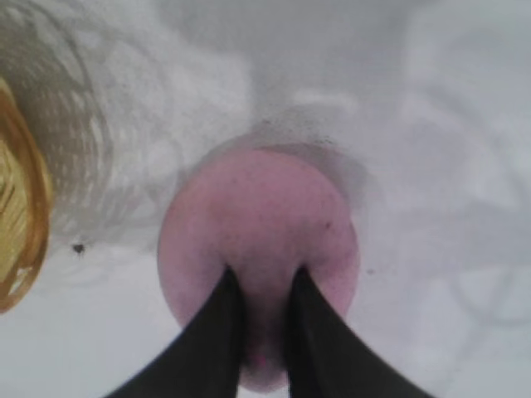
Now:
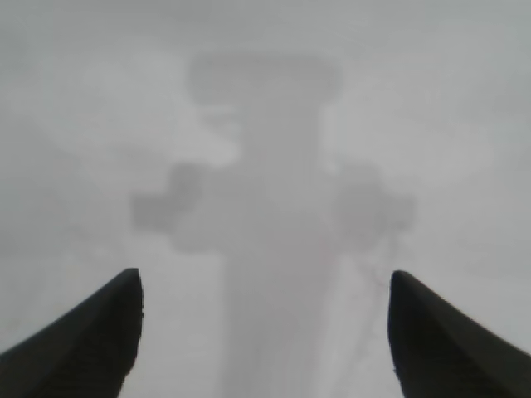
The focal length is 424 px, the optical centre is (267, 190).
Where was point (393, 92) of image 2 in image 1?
out of view
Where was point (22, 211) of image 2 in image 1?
[330, 49]
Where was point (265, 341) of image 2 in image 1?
out of view
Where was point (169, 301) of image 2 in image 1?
[512, 273]
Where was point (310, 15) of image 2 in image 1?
out of view
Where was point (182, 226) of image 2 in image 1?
out of view
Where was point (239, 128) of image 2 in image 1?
out of view
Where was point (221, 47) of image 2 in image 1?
out of view
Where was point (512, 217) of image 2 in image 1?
out of view
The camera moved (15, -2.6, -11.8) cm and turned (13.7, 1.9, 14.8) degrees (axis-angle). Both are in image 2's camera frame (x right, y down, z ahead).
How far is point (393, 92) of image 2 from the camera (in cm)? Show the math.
Match in image 1: out of view, so can't triangulate
Estimated depth ≈ 26.1 cm
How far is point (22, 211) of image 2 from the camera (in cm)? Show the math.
Match in image 1: (330, 49)
Lens distortion: small
Corrected for the turn = (330, 49) rotated by (-13.7, -1.9, -14.8) degrees = (290, 146)
Shift in x = 290 - 22 = 268 px
Pixels from centre = 290 - 267 = 23 px
Depth = (focal length × move right - pixels from centre × move ahead) / shift = (424 × 15 - 23 × (-11.8)) / 268 = (6360 - (-271.4)) / 268 = 6631.4 / 268 = 24.7 cm
